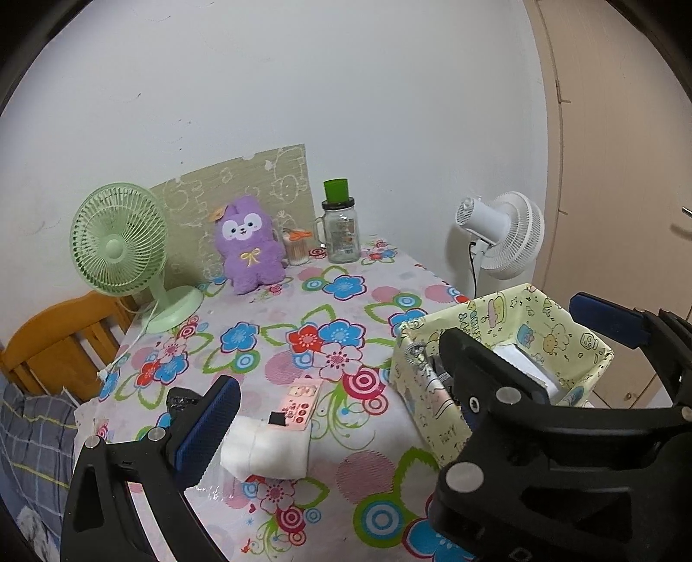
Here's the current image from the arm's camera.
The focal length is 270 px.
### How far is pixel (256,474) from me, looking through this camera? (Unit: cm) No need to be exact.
21 cm

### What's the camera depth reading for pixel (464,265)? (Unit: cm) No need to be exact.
95 cm

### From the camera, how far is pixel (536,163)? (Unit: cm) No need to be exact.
82 cm

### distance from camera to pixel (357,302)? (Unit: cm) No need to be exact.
46 cm

